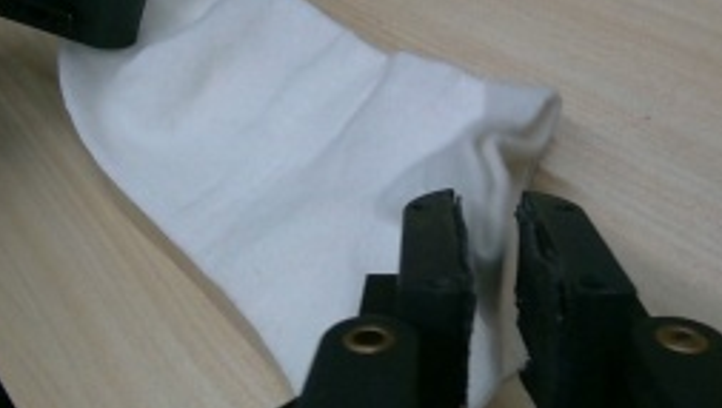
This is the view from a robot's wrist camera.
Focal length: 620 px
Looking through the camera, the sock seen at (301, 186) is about 16.8 cm away.
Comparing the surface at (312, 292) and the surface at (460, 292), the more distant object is the surface at (312, 292).
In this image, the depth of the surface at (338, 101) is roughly 18.0 cm.
